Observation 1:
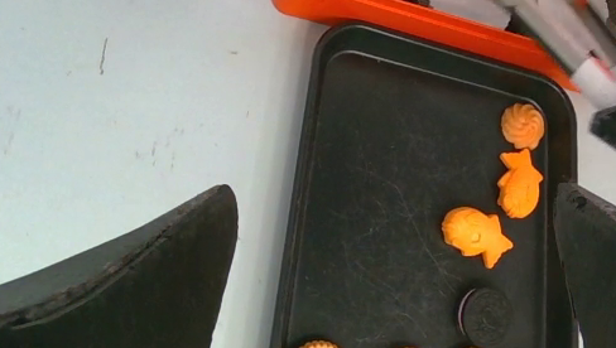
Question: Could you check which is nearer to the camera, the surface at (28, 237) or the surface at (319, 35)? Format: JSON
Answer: {"value": "surface at (28, 237)"}

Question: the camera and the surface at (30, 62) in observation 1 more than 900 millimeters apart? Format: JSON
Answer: {"value": false}

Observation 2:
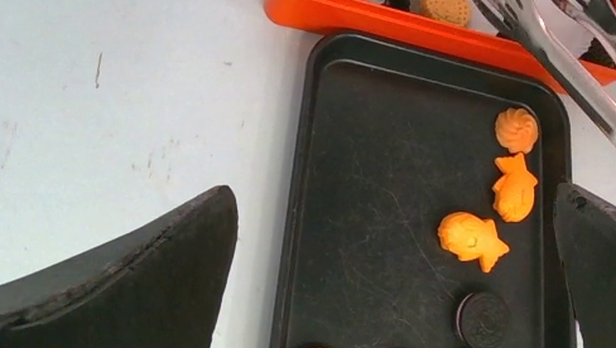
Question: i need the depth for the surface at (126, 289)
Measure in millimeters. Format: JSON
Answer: {"value_mm": 97}

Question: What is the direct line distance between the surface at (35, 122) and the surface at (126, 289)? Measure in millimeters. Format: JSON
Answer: {"value_mm": 308}

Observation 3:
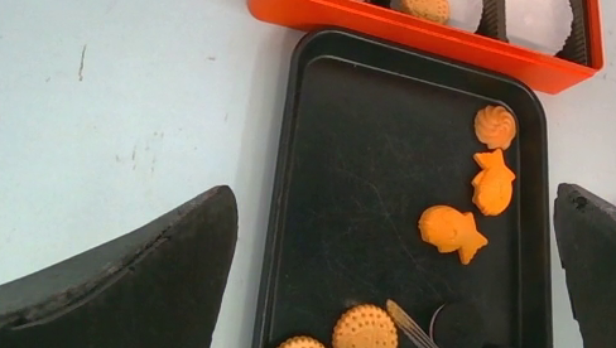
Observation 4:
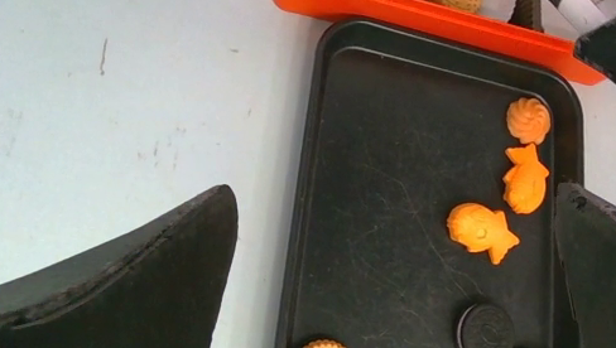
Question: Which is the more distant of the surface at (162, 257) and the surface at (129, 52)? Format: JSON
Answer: {"value": "surface at (129, 52)"}

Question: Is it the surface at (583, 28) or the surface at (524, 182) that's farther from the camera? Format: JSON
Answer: {"value": "surface at (524, 182)"}

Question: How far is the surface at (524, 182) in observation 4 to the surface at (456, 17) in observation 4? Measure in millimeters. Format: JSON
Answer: {"value_mm": 144}

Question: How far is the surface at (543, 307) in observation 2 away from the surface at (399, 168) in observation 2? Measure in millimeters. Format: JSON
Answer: {"value_mm": 168}

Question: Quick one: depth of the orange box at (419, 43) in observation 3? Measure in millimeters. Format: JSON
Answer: {"value_mm": 431}

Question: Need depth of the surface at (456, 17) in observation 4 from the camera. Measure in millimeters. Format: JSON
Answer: {"value_mm": 386}

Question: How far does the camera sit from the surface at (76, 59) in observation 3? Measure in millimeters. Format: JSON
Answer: {"value_mm": 384}

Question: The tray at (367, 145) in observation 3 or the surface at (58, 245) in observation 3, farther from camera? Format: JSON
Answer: {"value": "tray at (367, 145) in observation 3"}

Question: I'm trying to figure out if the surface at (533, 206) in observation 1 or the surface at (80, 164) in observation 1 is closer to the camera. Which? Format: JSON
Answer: {"value": "surface at (80, 164) in observation 1"}

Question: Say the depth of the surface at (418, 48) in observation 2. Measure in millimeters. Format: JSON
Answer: {"value_mm": 423}

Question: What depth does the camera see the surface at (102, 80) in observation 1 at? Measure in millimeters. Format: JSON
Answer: {"value_mm": 375}

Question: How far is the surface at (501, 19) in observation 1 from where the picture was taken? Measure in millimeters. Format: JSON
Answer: {"value_mm": 445}

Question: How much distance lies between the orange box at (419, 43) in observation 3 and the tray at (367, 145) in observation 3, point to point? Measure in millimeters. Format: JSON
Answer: {"value_mm": 94}

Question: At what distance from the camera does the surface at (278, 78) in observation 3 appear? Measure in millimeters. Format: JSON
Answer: {"value_mm": 424}

